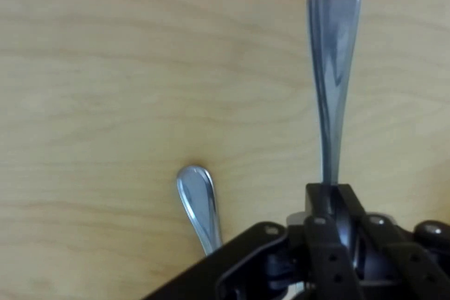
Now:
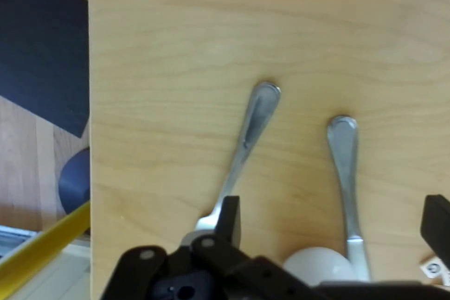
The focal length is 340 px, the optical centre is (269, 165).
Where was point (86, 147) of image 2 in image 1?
hidden
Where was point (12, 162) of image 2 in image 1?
out of view
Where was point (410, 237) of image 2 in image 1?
out of view
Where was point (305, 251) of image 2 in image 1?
out of view
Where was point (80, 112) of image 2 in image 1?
hidden
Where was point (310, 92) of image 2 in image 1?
[151, 142]
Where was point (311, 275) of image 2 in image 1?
out of view
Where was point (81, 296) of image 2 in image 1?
out of view
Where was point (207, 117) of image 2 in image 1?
[29, 183]
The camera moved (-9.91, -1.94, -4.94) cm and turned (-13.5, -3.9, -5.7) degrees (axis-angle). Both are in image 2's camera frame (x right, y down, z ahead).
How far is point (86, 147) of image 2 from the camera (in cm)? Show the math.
Same point in image 1: hidden, so can't triangulate
Estimated depth: about 113.8 cm
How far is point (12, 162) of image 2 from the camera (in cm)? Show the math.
Same point in image 1: out of view, so can't triangulate
Estimated depth: about 117.4 cm
